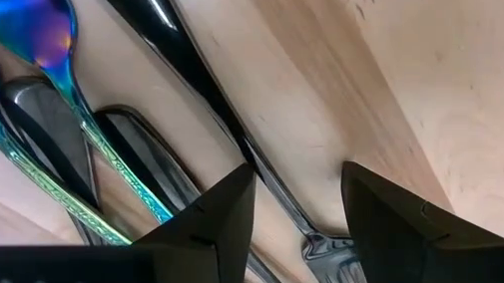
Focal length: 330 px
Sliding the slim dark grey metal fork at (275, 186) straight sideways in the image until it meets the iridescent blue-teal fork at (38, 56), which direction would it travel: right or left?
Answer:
left
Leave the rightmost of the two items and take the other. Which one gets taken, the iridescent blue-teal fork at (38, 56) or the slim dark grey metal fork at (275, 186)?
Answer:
the iridescent blue-teal fork
